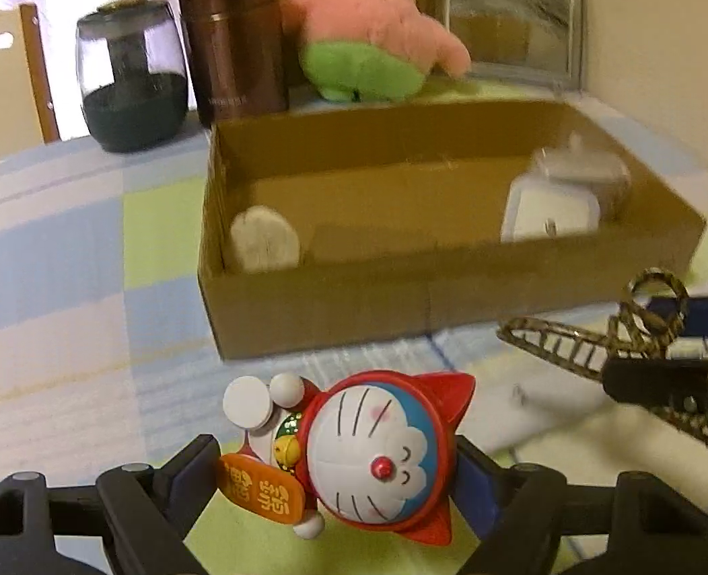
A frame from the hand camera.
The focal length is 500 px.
The camera sees the cardboard box at <414, 298> at a depth of 27.7 cm.
Between the cat figurine at <367, 453> and the cardboard box at <414, 298>, the distance is 16.7 cm.
Of the worktop at <64, 272> and the cat figurine at <367, 453>, the more remote from the camera is the worktop.
Behind the spot at <132, 565>, at a greater camera distance, sits the spot at <340, 298>, by 20.4 cm.
The straight-line distance between the spot at <478, 311> and the spot at <353, 307> is 7.7 cm.
From the viewpoint of this photo, the spot at <273, 1> is 48.0 cm away.
Measured from the camera, the spot at <353, 307> is 27.2 cm away.
